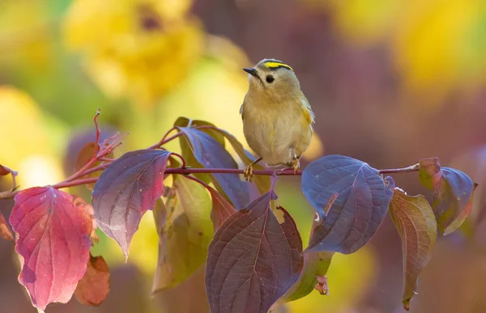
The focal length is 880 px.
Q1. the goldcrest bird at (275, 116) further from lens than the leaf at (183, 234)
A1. yes

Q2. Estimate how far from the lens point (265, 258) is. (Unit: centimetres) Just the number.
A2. 39

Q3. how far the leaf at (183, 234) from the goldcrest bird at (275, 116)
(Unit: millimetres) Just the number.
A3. 140

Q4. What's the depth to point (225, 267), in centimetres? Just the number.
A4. 39

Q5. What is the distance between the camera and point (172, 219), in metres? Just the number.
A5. 0.47

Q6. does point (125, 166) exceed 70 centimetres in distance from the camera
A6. no

